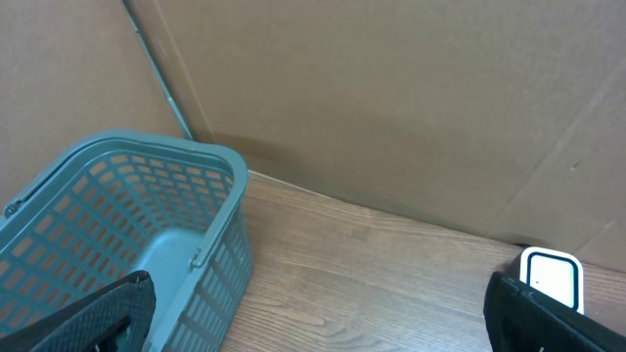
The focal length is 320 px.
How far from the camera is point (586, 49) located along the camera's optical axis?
1.147 ft

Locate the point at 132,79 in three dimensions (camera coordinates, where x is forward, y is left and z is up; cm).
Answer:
(67.7, 39.1, 20.9)

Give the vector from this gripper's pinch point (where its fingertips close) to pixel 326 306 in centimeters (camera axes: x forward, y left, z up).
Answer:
(48.9, -2.3, -20.5)

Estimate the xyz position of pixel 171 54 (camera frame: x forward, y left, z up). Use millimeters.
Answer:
(646, 292, 251)

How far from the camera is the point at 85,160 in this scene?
0.497 metres

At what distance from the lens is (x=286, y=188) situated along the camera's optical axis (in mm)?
770

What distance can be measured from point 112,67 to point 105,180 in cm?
24.5

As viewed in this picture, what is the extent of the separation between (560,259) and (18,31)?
2.986ft

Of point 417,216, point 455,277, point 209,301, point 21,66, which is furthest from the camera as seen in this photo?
point 417,216

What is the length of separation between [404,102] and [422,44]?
0.318ft

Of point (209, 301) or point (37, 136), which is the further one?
point (37, 136)

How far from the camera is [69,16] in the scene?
525 millimetres

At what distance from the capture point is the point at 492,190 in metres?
0.555

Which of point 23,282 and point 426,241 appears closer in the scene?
point 23,282

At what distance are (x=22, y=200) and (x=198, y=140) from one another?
45.3 cm

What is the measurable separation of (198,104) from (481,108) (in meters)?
0.584

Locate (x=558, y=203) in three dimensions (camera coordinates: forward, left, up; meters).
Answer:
(0.521, -0.405, -0.045)

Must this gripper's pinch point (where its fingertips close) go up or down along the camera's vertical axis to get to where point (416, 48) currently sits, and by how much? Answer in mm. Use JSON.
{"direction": "up", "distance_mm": 207}

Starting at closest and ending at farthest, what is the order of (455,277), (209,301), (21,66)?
(209,301) < (21,66) < (455,277)

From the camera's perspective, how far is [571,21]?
0.336 metres

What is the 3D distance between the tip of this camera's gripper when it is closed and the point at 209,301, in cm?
37.3

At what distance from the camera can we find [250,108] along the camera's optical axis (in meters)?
0.663

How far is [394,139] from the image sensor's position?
1.844 ft

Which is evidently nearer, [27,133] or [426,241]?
[27,133]

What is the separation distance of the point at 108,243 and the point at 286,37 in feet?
1.553

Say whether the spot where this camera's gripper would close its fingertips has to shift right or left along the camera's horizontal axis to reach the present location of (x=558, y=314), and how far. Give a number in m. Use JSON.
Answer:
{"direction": "right", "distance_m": 0.054}

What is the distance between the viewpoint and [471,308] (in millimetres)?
565
